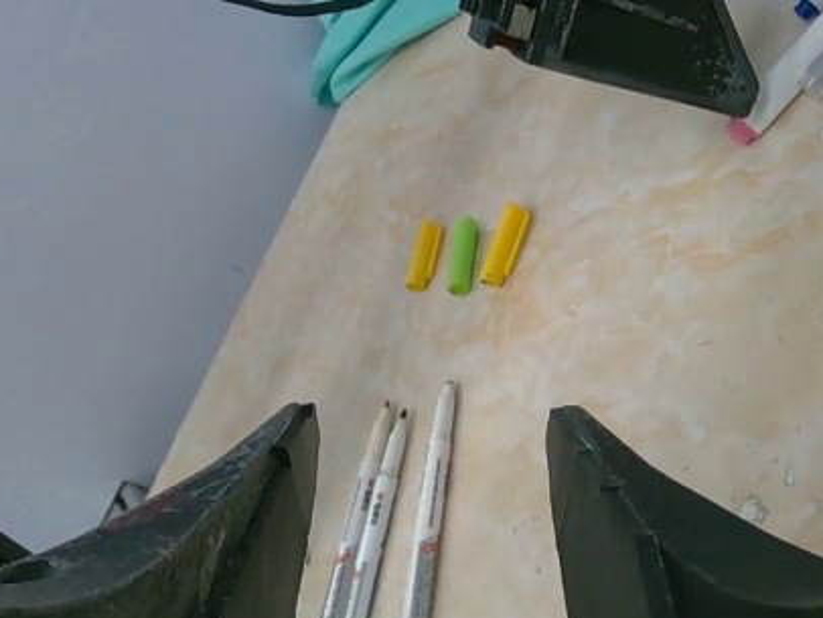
required lateral move for the green cap @ (465, 234):
right
required lateral move for the yellow cap @ (509, 234):
right
fingertip plane to the yellow cap @ (509, 234) (cm):
20
